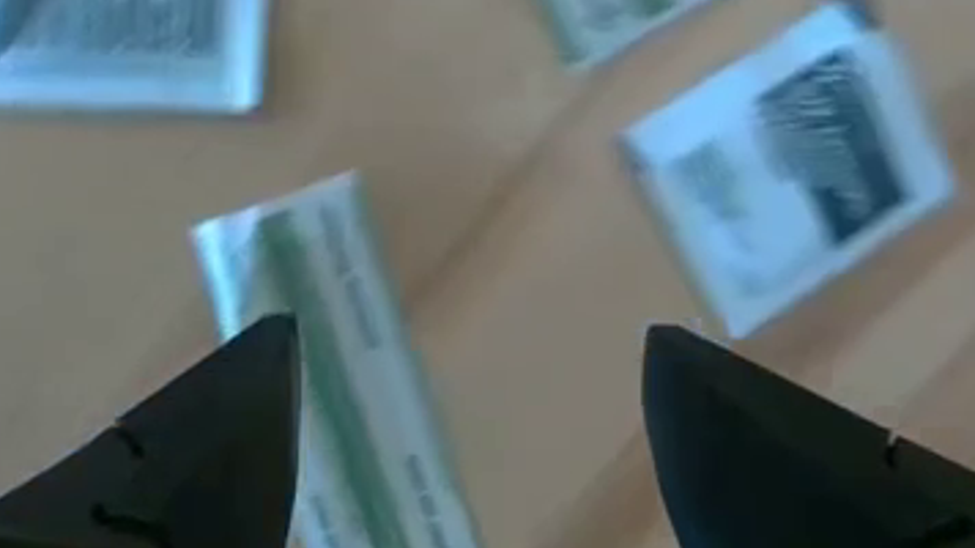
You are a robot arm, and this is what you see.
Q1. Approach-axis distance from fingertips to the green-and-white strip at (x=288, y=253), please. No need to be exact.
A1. Approx. 0.06 m

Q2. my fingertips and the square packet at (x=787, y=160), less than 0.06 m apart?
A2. Nope

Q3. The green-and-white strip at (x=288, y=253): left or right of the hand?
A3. Left

